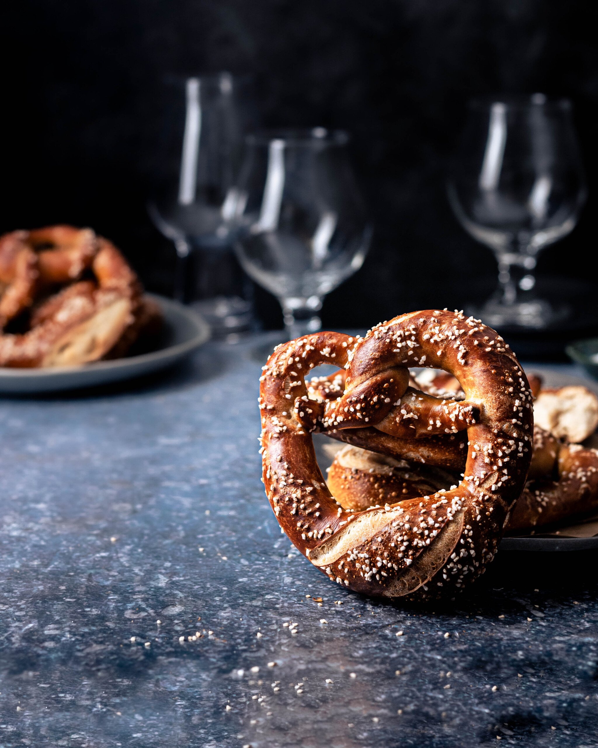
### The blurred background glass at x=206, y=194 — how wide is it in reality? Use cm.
6.4 centimetres

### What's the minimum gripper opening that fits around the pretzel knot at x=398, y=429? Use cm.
12.7 centimetres

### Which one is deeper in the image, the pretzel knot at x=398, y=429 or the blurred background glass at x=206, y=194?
the blurred background glass

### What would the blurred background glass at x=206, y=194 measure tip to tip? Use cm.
20.0 centimetres

